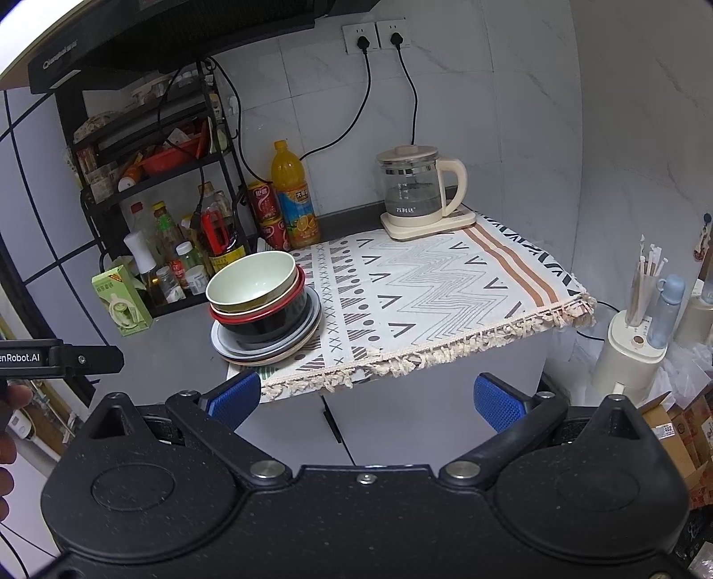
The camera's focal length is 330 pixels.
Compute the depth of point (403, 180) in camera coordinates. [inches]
28.4
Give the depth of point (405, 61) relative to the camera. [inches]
28.2
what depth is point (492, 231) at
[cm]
74.6
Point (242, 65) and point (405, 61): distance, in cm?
41.9
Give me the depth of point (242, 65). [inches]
25.1
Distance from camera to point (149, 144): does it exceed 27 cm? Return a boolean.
true
